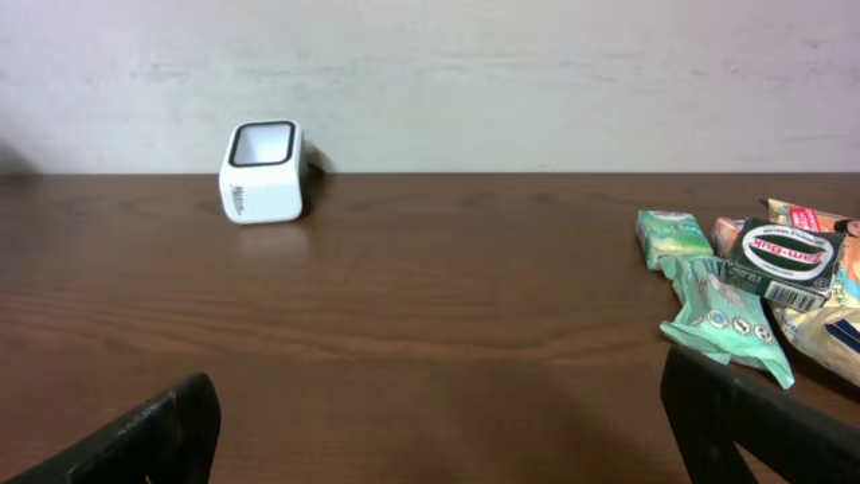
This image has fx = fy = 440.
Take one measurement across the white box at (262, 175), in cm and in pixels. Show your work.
Actual size ≈ 12.1 cm
Edges: (262, 121), (262, 222)
Size in the image = 222 - 121 = 101 px
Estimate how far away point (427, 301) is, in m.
0.38
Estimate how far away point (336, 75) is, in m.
0.54
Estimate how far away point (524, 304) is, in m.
0.37
